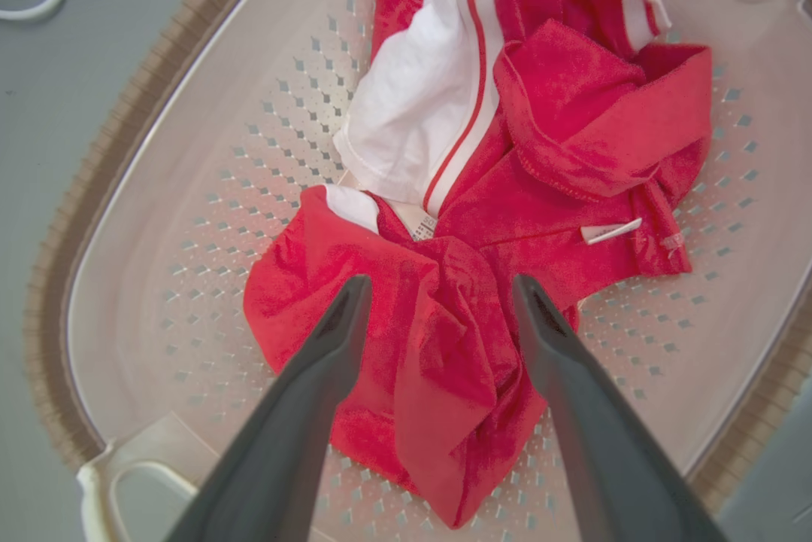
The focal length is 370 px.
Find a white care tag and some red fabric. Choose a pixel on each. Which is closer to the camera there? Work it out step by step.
White care tag: pixel (596, 234), depth ~ 18.5 cm
Red fabric: pixel (440, 411), depth ~ 14.9 cm
Depths: 14.9 < 18.5
Closer to the camera: red fabric
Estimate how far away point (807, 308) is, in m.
0.115
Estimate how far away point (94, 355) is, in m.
0.135
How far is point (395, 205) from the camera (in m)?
0.243
